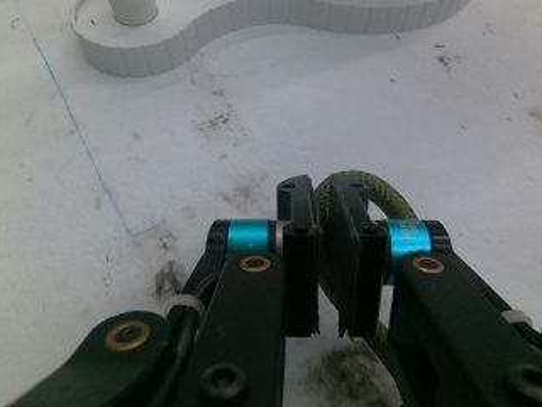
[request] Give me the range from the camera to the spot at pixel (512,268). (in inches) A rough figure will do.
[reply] About 5 in
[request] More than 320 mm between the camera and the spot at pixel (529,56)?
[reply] No
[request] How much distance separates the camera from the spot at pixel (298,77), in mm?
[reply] About 176 mm
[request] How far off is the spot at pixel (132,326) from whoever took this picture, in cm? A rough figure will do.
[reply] About 6 cm
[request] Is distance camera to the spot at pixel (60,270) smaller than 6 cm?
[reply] No
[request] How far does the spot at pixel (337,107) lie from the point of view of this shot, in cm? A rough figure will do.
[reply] About 17 cm
